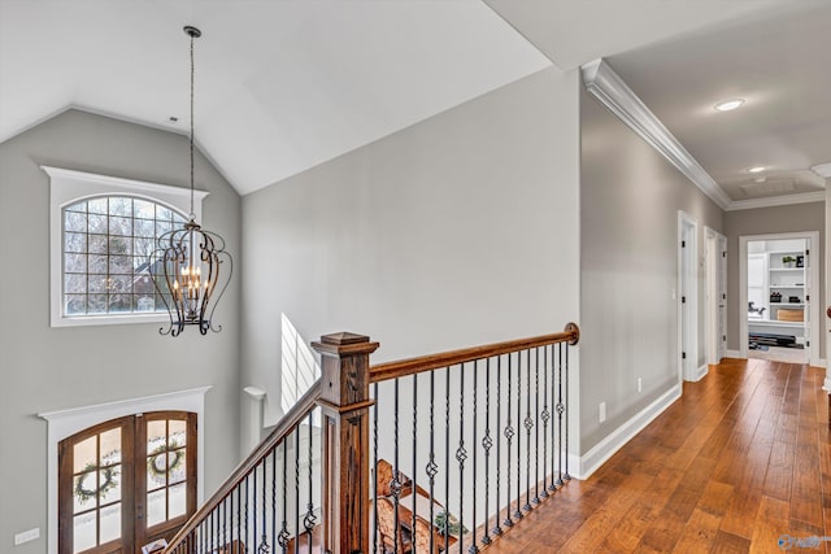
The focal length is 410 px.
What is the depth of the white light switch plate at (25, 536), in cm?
461.7
